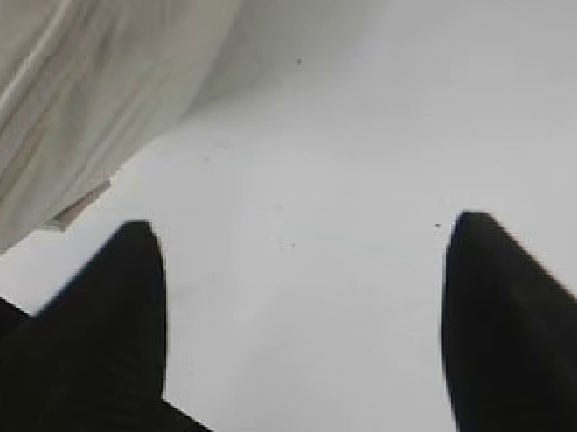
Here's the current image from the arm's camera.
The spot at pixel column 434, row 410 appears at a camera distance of 30 cm.
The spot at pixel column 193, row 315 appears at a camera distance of 33 cm.
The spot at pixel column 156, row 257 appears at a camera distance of 12 cm.
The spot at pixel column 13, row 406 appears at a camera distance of 8 cm.
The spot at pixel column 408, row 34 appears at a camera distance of 26 cm.
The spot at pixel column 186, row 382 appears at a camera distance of 34 cm.
